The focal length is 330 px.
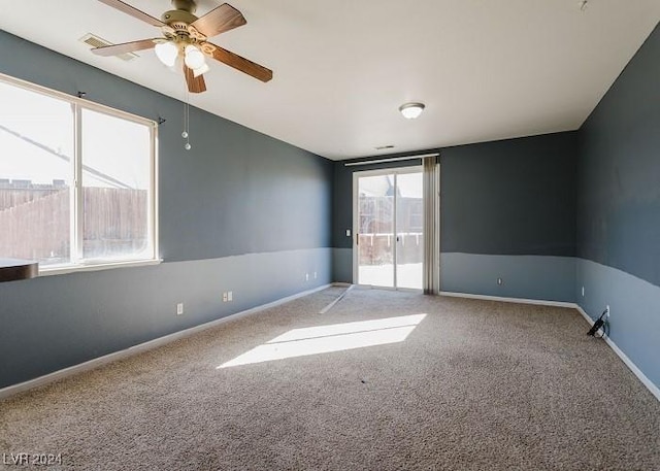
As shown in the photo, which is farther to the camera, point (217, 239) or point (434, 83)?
point (217, 239)

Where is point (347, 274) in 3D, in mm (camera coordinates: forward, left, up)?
(6734, -352, -810)

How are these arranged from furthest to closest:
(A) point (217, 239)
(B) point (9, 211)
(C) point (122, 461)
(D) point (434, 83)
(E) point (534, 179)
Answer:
(E) point (534, 179) → (A) point (217, 239) → (D) point (434, 83) → (B) point (9, 211) → (C) point (122, 461)

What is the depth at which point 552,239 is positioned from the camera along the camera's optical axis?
4957 millimetres

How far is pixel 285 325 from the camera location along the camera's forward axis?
4020mm

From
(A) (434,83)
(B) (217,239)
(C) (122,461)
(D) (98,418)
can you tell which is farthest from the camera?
(B) (217,239)

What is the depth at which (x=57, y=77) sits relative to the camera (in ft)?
8.62

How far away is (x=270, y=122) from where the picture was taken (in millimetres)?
4328

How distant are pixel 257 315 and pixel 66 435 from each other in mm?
2617

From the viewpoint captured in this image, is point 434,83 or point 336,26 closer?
point 336,26

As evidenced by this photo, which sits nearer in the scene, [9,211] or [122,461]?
[122,461]

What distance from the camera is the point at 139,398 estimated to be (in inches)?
89.5

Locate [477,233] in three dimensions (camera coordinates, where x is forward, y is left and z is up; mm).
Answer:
(5488, -2494, 35)

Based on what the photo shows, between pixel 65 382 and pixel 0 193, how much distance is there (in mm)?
1489

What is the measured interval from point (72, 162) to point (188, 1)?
5.69 feet

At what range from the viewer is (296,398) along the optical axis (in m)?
2.28

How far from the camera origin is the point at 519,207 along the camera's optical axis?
518 cm

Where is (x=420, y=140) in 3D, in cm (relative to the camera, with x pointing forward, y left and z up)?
(528, -146, 154)

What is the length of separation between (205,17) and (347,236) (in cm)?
518

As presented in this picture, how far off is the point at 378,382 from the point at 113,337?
2.39 metres

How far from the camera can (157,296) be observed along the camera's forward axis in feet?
10.9

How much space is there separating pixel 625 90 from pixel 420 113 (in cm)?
185

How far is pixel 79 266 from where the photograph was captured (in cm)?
273
